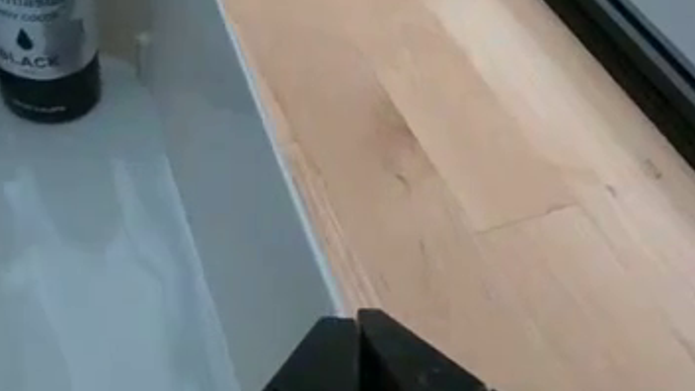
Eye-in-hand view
Let me know the depth of the spot at (374, 316).
A) 10.3 cm
B) 15.9 cm
A

Let me know the depth of the spot at (77, 40).
A) 22.8 cm
B) 4.7 cm
C) 8.0 cm
D) 13.5 cm
A

Let me know the depth of the spot at (380, 380).
A) 8.5 cm
B) 1.9 cm
C) 4.0 cm
D) 17.9 cm
A

Let me know the depth of the spot at (413, 380).
A) 14.1 cm
B) 7.8 cm
B

Let me know the depth of the spot at (287, 364).
A) 5.1 cm
B) 3.2 cm
C) 8.1 cm
D) 2.1 cm
C

Let me know the depth of the spot at (688, 16).
A) 178.6 cm
B) 320.5 cm
A

